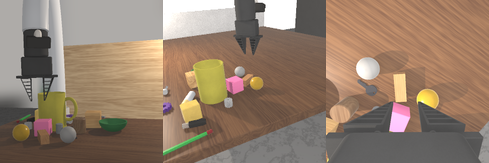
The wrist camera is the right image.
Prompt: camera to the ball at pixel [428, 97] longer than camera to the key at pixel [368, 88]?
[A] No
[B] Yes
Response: [A] No

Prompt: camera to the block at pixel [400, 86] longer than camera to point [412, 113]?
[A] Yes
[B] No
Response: [B] No

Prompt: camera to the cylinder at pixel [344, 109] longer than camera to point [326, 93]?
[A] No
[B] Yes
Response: [A] No

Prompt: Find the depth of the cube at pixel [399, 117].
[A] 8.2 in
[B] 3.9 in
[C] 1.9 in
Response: [A] 8.2 in

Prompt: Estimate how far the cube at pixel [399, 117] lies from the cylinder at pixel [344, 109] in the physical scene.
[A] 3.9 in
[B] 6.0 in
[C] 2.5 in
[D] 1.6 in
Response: [A] 3.9 in

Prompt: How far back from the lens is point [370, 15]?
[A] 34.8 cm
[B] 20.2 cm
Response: [B] 20.2 cm

